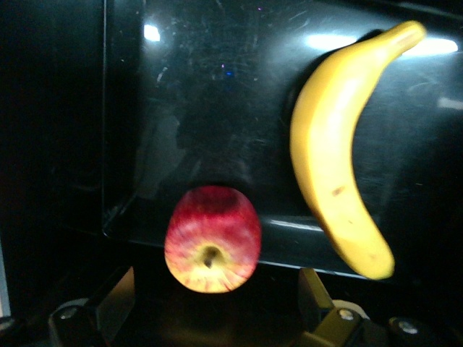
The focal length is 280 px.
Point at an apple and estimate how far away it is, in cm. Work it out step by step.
Pixel: (212, 238)
Endpoints: (165, 239), (260, 239)
Size in pixels = 260 - 165 = 95 px
Actual size ≈ 6.1 cm
Depth = focal length × actual size / size in pixels = 280 × 6.1 / 95 = 18.0 cm
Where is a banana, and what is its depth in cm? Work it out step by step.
Pixel: (333, 144)
Endpoints: (335, 249), (363, 42)
Size in pixels = √((363 - 335)² + (249 - 42)²) = 209 px
Actual size ≈ 14.6 cm
Depth = focal length × actual size / size in pixels = 280 × 14.6 / 209 = 19.6 cm
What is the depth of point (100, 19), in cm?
18.0
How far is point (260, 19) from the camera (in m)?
0.182
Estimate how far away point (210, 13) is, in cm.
18.1
